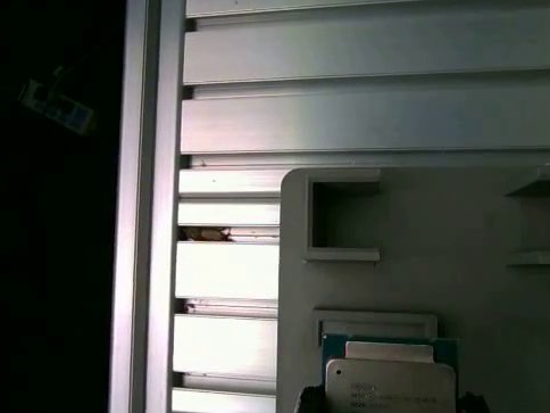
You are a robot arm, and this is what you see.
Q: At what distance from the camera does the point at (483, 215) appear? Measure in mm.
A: 213 millimetres
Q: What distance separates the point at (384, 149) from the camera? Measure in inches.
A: 9.2 inches
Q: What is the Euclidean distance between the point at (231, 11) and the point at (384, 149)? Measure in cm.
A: 11.7 centimetres
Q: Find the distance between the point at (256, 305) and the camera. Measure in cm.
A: 23.6 centimetres
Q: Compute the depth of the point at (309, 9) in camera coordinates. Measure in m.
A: 0.252 metres
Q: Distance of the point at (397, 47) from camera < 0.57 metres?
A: Yes
